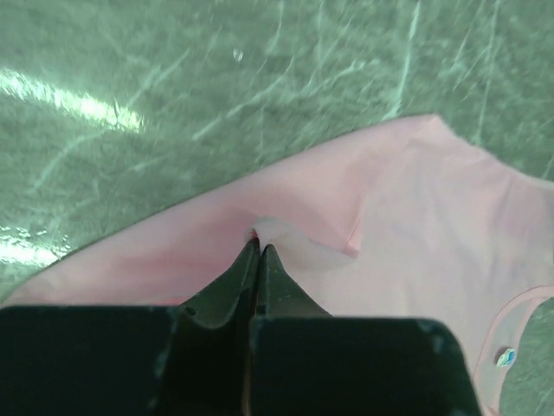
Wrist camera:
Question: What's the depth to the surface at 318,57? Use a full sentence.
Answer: The range from the camera to the surface at 318,57 is 26 cm.

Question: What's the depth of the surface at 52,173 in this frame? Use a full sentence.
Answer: From the lens, the surface at 52,173 is about 20 cm away.

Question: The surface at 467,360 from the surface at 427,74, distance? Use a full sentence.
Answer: distance from the surface at 467,360 to the surface at 427,74 is roughly 33 cm

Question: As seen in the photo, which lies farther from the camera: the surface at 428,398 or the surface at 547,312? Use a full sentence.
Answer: Comparing the surface at 547,312 and the surface at 428,398, the more distant object is the surface at 547,312.

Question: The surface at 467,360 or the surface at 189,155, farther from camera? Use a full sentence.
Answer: Checking the surface at 467,360 against the surface at 189,155, the farther from the camera turns out to be the surface at 467,360.

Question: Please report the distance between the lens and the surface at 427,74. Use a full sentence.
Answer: The surface at 427,74 appears at a camera distance of 30 cm.

